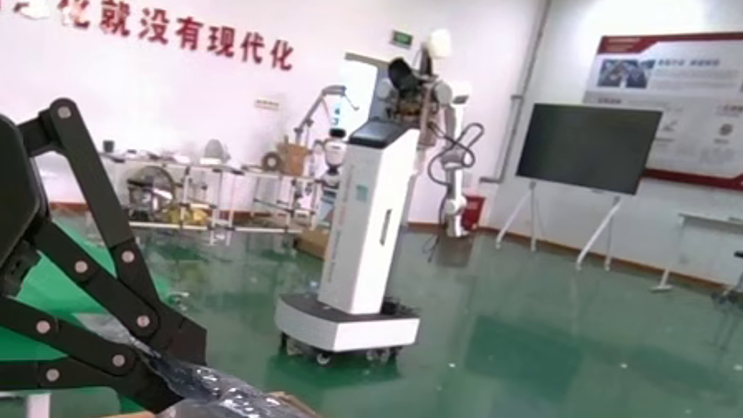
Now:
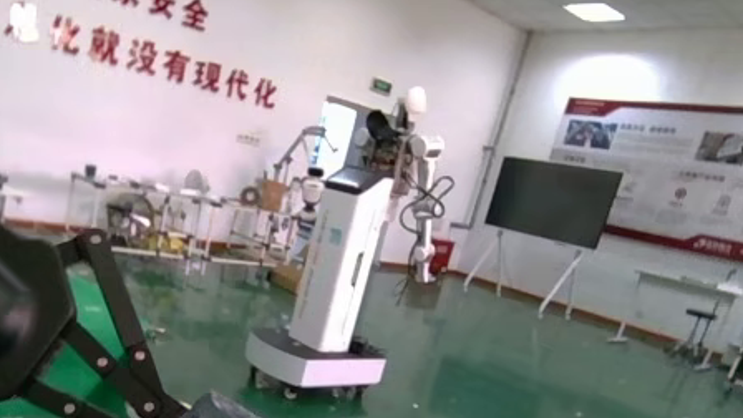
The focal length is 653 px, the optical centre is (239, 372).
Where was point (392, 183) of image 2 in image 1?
[418, 134]
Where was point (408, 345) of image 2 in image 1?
[442, 304]
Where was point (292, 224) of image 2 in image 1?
[316, 188]
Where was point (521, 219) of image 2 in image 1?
[554, 169]
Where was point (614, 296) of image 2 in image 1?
[656, 242]
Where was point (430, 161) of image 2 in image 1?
[457, 108]
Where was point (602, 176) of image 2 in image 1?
[640, 117]
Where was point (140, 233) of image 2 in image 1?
[162, 206]
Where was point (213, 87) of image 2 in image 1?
[227, 52]
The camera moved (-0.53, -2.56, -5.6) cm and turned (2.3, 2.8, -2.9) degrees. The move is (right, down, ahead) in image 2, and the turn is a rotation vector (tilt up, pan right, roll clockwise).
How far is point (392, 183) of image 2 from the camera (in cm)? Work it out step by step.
Match in image 1: (418, 134)
Lens distortion: small
With the camera's turn undone = (418, 134) rotated by (-2.3, -2.8, 2.9) degrees = (393, 174)
Disparity in y = 174 - 183 = -9 px, too small to triangulate
Estimated depth: about 316.6 cm
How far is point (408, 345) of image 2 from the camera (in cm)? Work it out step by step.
Match in image 1: (442, 304)
Lens distortion: small
With the camera's turn undone = (442, 304) rotated by (-2.3, -2.8, 2.9) degrees = (409, 341)
Disparity in y = 341 - 345 = -4 px, too small to triangulate
Estimated depth: about 476.3 cm
